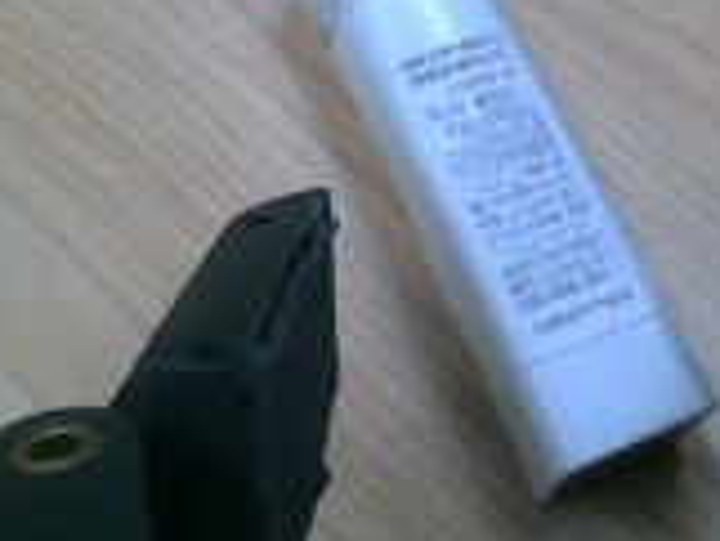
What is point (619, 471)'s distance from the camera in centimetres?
11.7

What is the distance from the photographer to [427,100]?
0.375 feet

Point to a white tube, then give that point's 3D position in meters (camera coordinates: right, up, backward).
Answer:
(485, 136), at (0.015, 0.016, -0.112)

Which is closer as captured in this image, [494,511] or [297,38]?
[494,511]

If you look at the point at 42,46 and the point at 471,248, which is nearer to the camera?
the point at 471,248

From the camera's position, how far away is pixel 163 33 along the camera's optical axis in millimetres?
146

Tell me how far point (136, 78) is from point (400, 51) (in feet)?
0.149

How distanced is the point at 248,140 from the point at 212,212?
12 mm

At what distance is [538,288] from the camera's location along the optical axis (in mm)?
105

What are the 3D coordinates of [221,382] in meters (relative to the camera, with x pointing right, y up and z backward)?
(-0.009, -0.008, -0.070)

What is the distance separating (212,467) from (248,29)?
3.53 inches

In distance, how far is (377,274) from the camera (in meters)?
0.129

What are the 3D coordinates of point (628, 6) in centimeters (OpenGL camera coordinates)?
(4.2, 4.1, -14.5)

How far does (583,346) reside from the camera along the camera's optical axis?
0.102 m

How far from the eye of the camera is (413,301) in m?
0.127

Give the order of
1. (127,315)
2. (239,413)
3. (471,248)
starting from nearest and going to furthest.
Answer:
(239,413) < (471,248) < (127,315)

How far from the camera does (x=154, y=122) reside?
0.140 m

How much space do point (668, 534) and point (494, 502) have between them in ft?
0.068
